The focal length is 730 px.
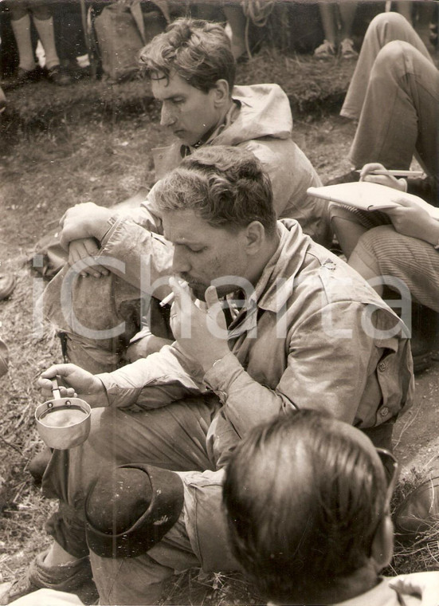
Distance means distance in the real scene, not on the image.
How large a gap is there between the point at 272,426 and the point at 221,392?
742 mm

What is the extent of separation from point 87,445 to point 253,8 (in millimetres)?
3812

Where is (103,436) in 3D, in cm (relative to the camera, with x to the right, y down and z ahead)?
(-41, 48, 259)

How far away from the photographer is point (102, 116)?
516cm

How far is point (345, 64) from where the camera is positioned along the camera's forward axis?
5301 mm

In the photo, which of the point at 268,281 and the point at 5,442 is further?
the point at 5,442

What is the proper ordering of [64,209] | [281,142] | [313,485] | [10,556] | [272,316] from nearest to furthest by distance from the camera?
[313,485]
[272,316]
[10,556]
[281,142]
[64,209]

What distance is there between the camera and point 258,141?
3.30 meters

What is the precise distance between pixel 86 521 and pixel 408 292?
1.61m

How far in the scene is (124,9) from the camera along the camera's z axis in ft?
12.5

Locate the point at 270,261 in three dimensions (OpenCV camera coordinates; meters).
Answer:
(0.17, -0.14, 2.40)

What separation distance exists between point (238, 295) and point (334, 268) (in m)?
0.37

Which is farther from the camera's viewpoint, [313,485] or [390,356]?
[390,356]

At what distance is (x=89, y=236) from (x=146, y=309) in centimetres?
39

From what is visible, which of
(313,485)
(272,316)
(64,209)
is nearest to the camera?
(313,485)

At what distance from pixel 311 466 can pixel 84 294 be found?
186 centimetres

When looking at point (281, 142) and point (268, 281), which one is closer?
point (268, 281)

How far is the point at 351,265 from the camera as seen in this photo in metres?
3.04

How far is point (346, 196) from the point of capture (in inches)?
115

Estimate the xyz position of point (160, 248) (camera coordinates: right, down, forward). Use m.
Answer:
(-0.25, -0.23, 3.05)

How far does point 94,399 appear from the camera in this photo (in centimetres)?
257

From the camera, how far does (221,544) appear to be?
2.17 meters

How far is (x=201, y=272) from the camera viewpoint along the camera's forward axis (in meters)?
2.44
